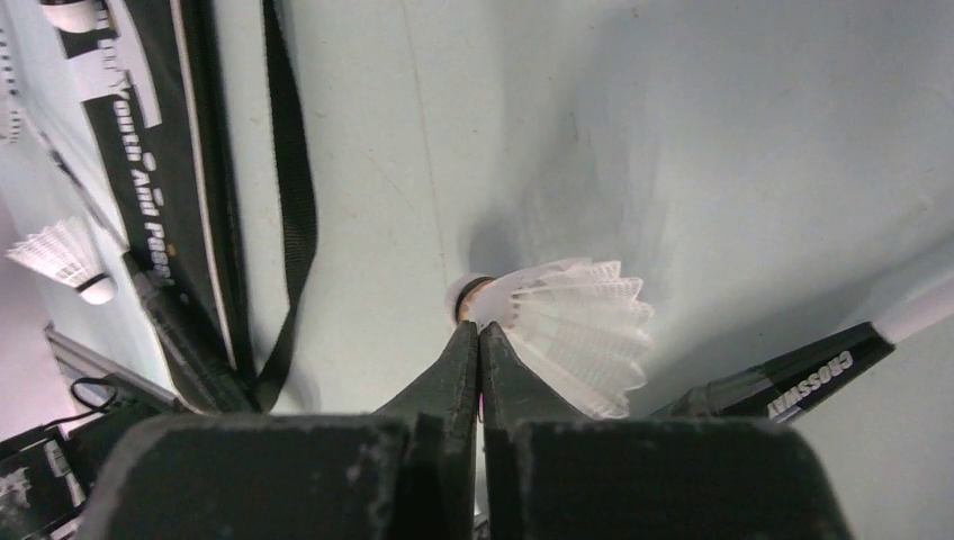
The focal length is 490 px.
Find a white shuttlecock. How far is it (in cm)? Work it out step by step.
Position in the image: (54, 252)
Endpoints: (56, 280), (85, 230)
Apparent size = sqrt((85 - 56)^2 + (280 - 230)^2) = 58 px
True size ≈ 5.1 cm
Distance = focal length * true size / apparent size = 490 * 5.1 / 58 = 43.1 cm
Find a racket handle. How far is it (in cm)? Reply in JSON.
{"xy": [194, 359], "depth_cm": 32.5}
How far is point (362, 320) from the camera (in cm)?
26.5
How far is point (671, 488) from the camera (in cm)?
3.1
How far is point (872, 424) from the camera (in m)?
0.143
